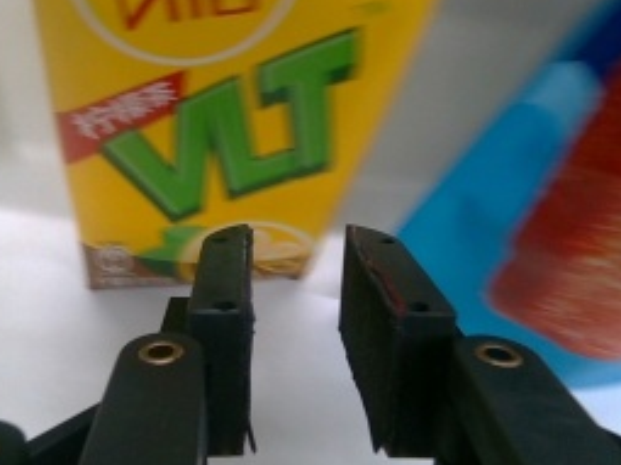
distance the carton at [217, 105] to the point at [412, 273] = 4.7 cm
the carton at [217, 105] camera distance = 9.8 cm
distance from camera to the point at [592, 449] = 5.6 cm
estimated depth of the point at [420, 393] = 7.8 cm
